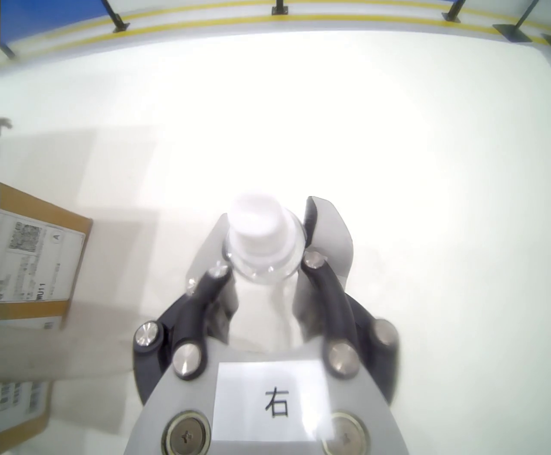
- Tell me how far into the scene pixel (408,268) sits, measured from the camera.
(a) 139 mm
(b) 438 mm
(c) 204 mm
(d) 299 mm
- c
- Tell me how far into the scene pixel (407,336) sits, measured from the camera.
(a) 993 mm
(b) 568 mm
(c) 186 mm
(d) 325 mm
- c
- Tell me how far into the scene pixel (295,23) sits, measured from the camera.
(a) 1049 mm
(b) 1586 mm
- b
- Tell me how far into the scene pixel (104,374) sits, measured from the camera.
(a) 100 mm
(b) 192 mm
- b
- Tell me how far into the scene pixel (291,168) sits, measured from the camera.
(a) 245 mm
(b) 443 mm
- a
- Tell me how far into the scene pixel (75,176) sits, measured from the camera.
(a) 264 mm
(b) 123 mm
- a
